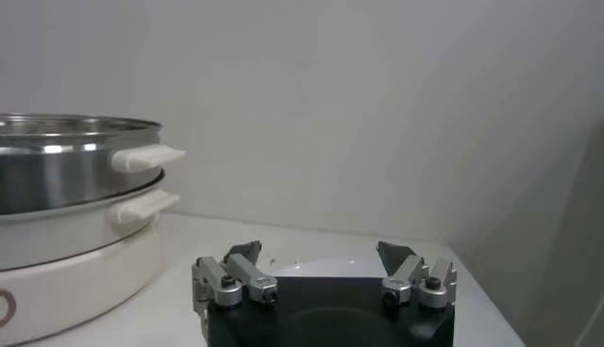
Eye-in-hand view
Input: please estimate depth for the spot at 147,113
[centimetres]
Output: 67.2 cm from the camera.
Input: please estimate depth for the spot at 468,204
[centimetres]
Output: 59.9 cm from the camera.
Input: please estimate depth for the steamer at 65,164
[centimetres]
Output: 29.9 cm from the camera.
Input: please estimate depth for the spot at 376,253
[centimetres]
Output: 56.7 cm from the camera.
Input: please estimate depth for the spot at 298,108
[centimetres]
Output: 61.1 cm from the camera.
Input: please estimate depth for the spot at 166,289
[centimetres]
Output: 42.4 cm from the camera.
